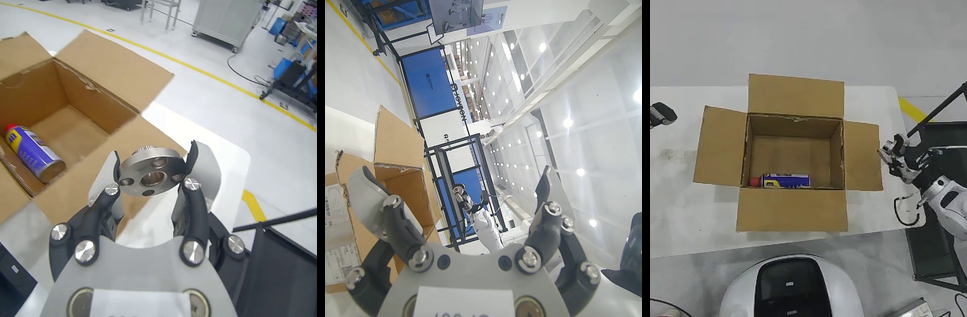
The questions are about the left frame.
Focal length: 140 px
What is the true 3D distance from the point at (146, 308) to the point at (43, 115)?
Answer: approx. 55.0 centimetres
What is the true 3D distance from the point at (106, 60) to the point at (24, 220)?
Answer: approx. 42.3 centimetres
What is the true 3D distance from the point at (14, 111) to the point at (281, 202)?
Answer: approx. 168.7 centimetres
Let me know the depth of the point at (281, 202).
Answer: approx. 116.9 centimetres
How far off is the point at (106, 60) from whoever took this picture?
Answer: approx. 32.1 centimetres
